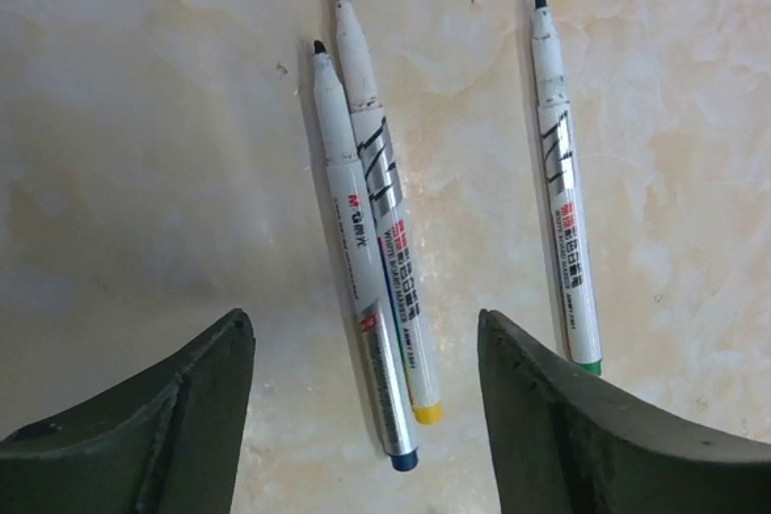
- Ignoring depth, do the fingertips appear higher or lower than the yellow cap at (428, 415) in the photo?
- The fingertips are higher in the photo.
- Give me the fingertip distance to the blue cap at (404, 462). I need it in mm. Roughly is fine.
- About 60 mm straight-line.
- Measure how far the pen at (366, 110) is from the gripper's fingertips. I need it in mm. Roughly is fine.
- It's 58 mm.
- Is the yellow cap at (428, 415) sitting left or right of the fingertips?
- Looks like right.
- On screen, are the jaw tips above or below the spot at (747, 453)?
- In the photo, the jaw tips are above the spot at (747, 453).
